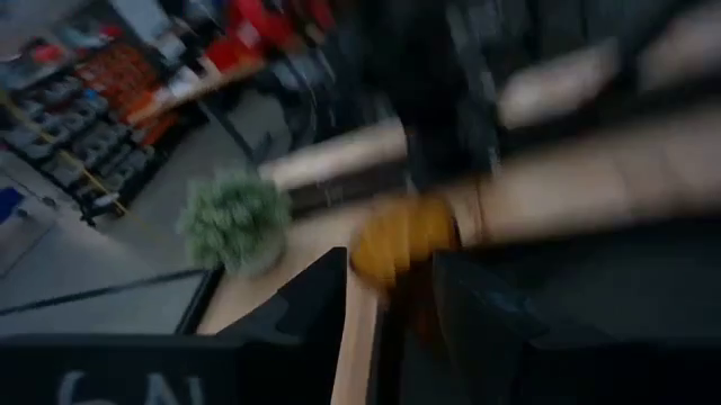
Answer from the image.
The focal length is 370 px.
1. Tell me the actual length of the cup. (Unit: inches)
about 3.6 inches
